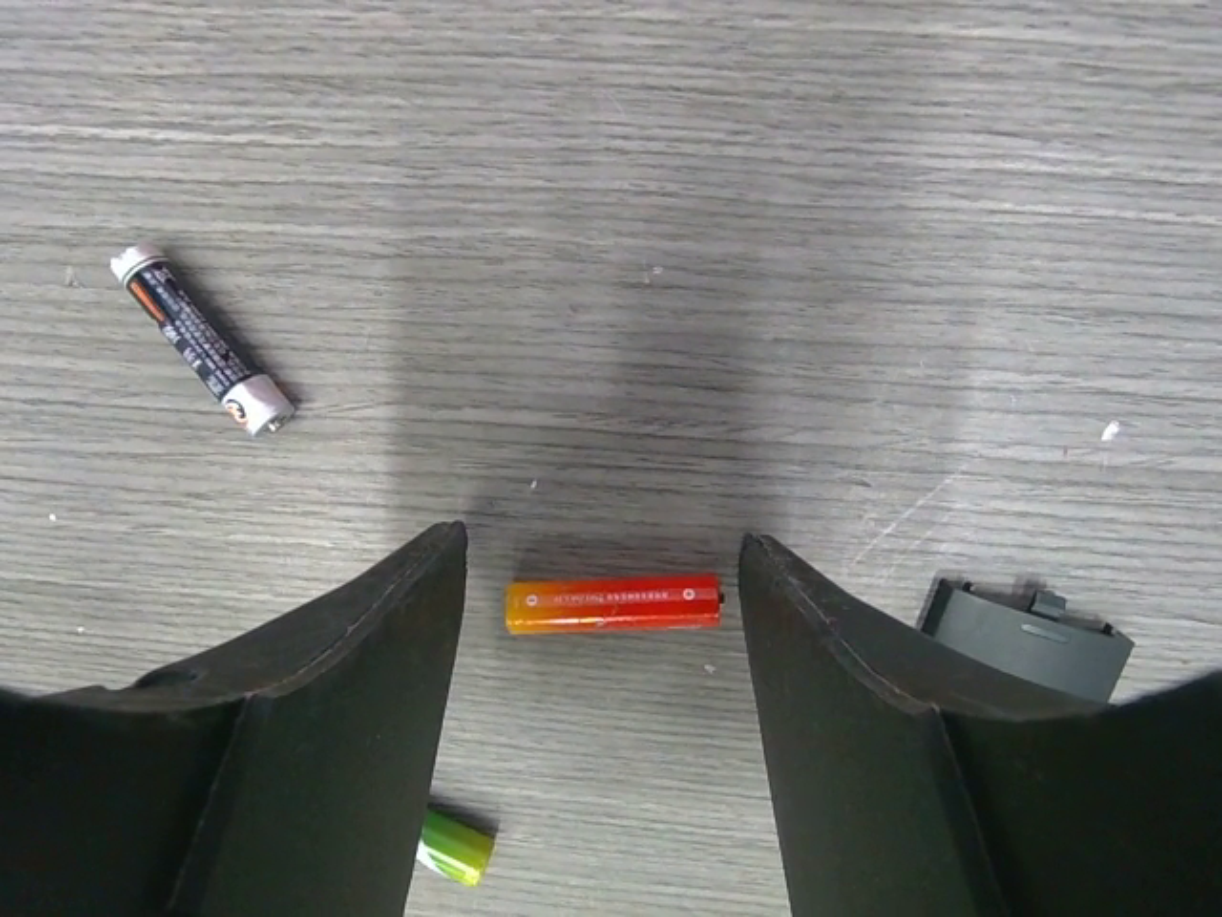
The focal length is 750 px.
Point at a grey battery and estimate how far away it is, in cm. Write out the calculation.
Position in the image: (222, 363)
Edges: (124, 251), (277, 427)
Apparent size = sqrt((277 - 124)**2 + (427 - 251)**2) = 233 px
Physical size ~ 4.3 cm
Distance = focal length * physical size / apparent size = 750 * 4.3 / 233 = 13.8 cm
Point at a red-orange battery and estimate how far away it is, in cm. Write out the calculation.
Position in the image: (652, 602)
Edges: (506, 610), (721, 599)
Apparent size = sqrt((721 - 506)**2 + (610 - 599)**2) = 215 px
Physical size ~ 4.2 cm
Distance = focal length * physical size / apparent size = 750 * 4.2 / 215 = 14.7 cm
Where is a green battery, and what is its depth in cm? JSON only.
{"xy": [455, 851], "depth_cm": 15.8}
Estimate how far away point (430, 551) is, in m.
0.128
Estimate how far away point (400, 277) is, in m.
0.147
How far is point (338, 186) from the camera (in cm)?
14.4
